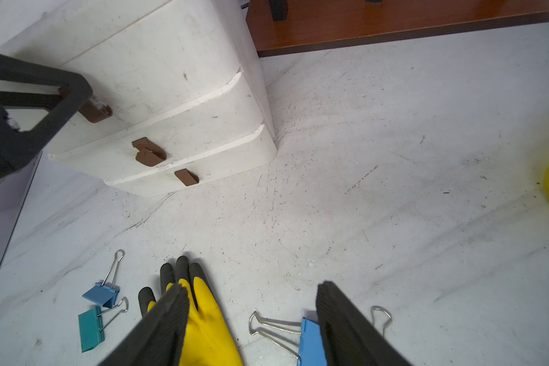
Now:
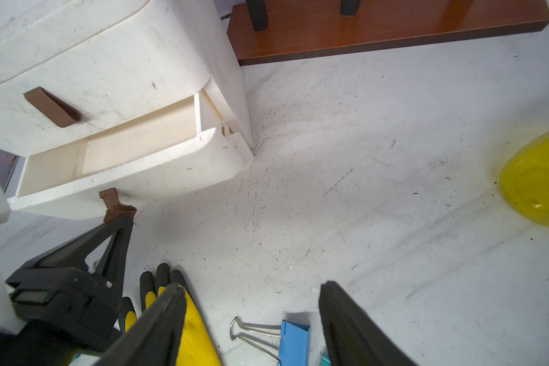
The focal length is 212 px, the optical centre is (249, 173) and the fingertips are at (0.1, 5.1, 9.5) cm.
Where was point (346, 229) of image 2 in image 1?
[369, 228]
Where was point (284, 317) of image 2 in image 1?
[304, 314]
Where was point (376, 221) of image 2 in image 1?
[403, 221]
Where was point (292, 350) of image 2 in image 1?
[312, 347]
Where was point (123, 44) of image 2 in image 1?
[159, 33]
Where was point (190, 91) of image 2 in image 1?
[221, 82]
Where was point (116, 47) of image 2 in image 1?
[152, 36]
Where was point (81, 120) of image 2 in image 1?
[111, 115]
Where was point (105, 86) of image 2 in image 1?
[137, 78]
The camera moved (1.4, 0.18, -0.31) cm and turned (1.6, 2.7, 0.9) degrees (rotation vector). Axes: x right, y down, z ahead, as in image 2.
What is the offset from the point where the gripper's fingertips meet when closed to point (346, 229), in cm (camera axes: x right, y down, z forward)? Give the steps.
Match in image 1: (369, 228)
Lens distortion: small
Without the rotation = (369, 228) rotated by (-1.6, -2.7, -0.9) degrees = (358, 231)
Shift in x = 358 - 346 = 12 px
Pixels from centre = 358 - 249 = 109 px
Depth = (focal length * move right - pixels from centre * move ahead) / shift = (212 * 1.4 - 109 * (-0.31)) / 12 = (296.8 - (-33.79)) / 12 = 330.59 / 12 = 27.5 cm
Right of the camera: about 12.7 cm
Down from the camera: about 6.8 cm
Offset = (right, down, depth) - fingertips = (12.7, 6.8, 27.5) - (0.1, 5.1, 9.5) = (12.6, 1.7, 18.0) cm
Between the fingers? no
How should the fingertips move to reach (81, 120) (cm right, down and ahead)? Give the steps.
Match in image 1: (111, 115)
Lens distortion: small, but non-square pixels can throw off triangulation
Depth by eye: about 20.4 cm
Right of the camera: about -16.3 cm
Down from the camera: about -4.7 cm
Offset = (right, down, depth) - fingertips = (-16.3, -4.7, 20.4) - (0.1, 5.1, 9.5) = (-16.4, -9.8, 10.9) cm
Between the fingers? no
